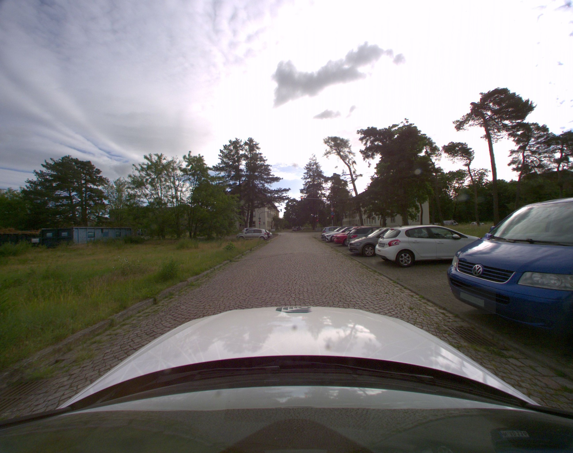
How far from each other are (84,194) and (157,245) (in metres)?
45.6

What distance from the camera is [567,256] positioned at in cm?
252

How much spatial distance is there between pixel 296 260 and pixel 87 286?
22.8 ft

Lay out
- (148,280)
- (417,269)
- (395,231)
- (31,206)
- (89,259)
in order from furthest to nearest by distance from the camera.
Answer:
(31,206) → (89,259) → (395,231) → (417,269) → (148,280)

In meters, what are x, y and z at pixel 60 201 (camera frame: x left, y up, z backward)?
(47.85, 4.79, -44.65)

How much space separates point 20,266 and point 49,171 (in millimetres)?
54414

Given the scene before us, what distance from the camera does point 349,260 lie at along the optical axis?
9.78m

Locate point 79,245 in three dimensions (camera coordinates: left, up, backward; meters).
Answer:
(16.15, -1.54, -16.45)

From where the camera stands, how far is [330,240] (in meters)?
20.9

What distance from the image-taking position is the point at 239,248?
1406cm

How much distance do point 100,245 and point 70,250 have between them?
260cm

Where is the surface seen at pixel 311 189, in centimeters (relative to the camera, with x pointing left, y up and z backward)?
(-684, 1157, -7133)

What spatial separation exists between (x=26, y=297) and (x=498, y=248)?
9.68 metres

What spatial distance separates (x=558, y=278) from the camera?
8.07ft

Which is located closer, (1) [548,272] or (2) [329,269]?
(1) [548,272]

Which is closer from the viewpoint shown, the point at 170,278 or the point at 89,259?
the point at 170,278

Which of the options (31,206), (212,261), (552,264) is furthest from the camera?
(31,206)

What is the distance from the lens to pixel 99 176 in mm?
53805

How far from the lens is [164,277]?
6.28m

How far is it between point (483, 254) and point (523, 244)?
47 cm

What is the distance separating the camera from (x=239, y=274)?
7.26 m

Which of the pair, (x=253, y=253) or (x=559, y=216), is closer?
(x=559, y=216)

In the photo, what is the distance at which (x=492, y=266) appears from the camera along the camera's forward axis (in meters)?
3.11
